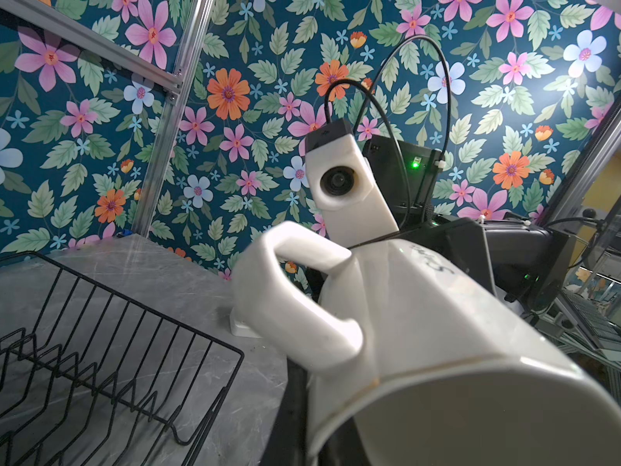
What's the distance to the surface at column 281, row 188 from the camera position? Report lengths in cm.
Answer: 73.4 cm
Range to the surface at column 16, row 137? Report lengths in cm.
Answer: 43.4 cm
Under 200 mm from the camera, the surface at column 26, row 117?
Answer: No
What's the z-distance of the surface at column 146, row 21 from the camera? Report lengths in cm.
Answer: 55.3 cm
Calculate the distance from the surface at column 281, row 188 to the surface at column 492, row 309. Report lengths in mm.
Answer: 693 mm
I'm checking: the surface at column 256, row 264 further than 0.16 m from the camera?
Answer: No
